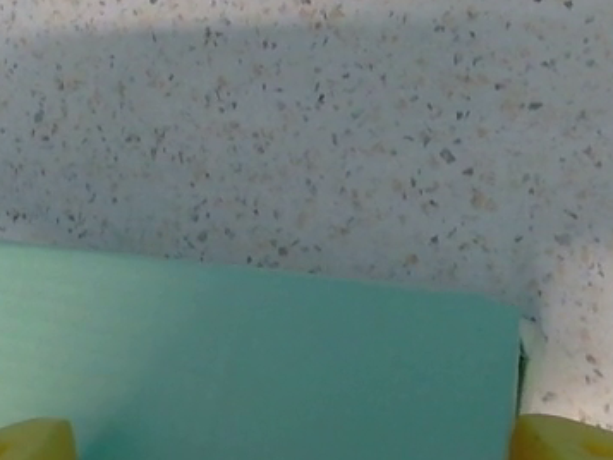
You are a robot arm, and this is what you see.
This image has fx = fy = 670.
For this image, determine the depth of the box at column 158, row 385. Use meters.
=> Roughly 0.102 meters
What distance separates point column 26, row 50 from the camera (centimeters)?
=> Roughly 25.7 centimeters
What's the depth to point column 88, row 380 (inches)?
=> Roughly 4.2 inches
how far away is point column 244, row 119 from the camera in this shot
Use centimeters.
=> Roughly 22.4 centimeters
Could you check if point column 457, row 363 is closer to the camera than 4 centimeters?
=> No
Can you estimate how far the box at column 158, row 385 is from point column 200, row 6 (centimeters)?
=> Roughly 16.7 centimeters
